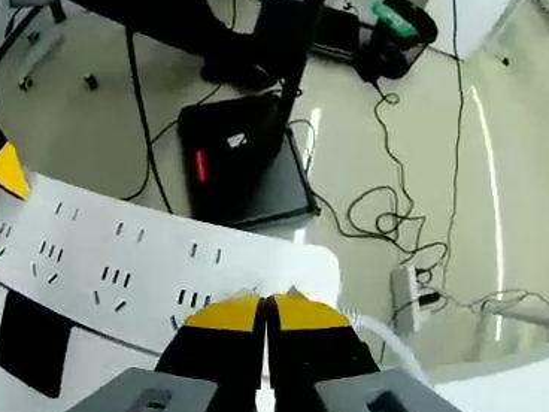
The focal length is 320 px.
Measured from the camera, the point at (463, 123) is 121 centimeters away.
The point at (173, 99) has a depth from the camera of 106 centimeters.
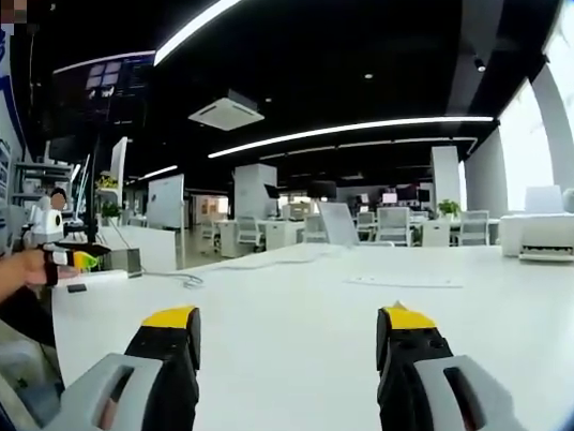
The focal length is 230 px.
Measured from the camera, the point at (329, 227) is 146 centimeters away.
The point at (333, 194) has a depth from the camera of 443 centimeters.
